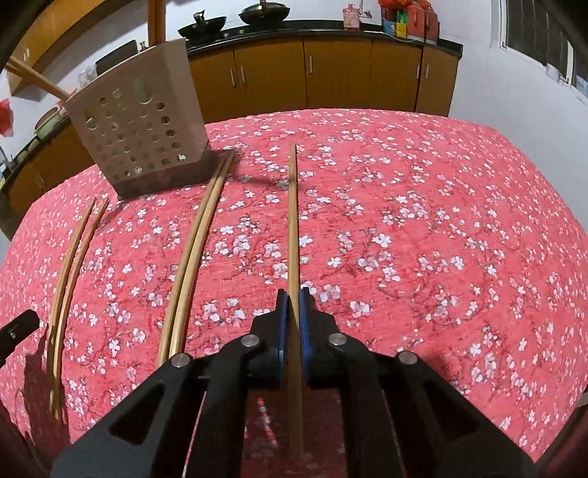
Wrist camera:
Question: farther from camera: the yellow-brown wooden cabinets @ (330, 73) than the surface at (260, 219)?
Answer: yes

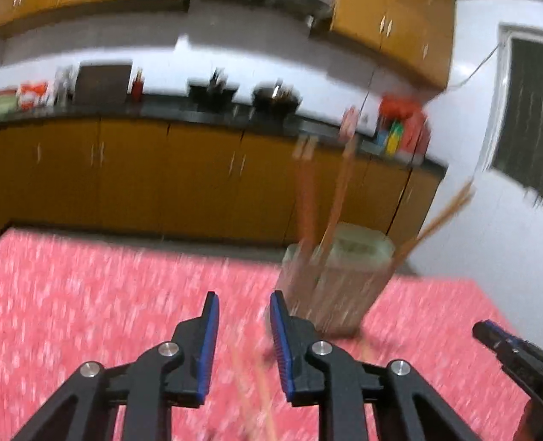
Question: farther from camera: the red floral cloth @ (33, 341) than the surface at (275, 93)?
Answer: no

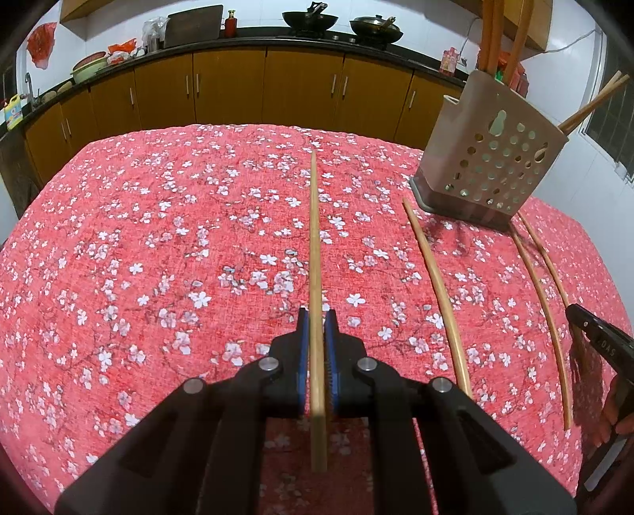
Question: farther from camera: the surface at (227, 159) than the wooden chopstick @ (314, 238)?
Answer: yes

